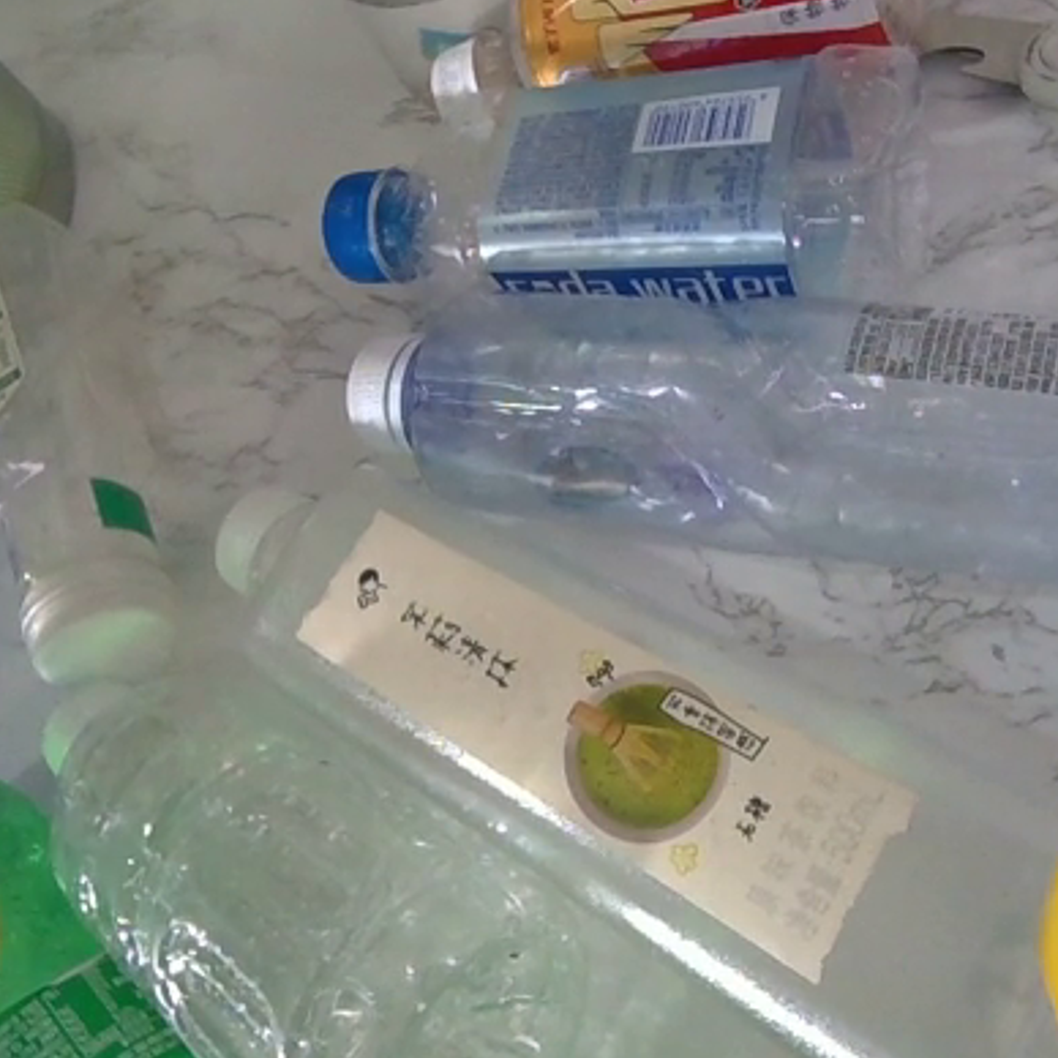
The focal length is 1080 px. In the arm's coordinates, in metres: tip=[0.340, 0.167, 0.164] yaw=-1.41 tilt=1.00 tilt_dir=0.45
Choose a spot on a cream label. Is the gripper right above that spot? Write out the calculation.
Cream label: at (593, 751)
Spot straight below the gripper: (761, 976)
Gap right in the picture ≈ -0.025 m
Gap up in the picture ≈ 0.038 m
Picture right, in the arm's axes = (cos(yaw), sin(yaw)) = (cos(-1.41), sin(-1.41)) = (0.160, -0.987)
Picture up, in the arm's axes = (-sin(yaw), cos(yaw)) = (0.987, 0.160)
Move = gap right · picture right + gap up · picture up = -0.025 · (0.160, -0.987) + 0.038 · (0.987, 0.160) = (0.034, 0.031) m
Target = tip + move = (0.340, 0.167) + (0.034, 0.031) = (0.374, 0.198) m
Length of the move = √(0.034² + 0.031²) = 0.046 m
Lined up (within 0.02 m)? 0.046 ≥ 0.02, so no
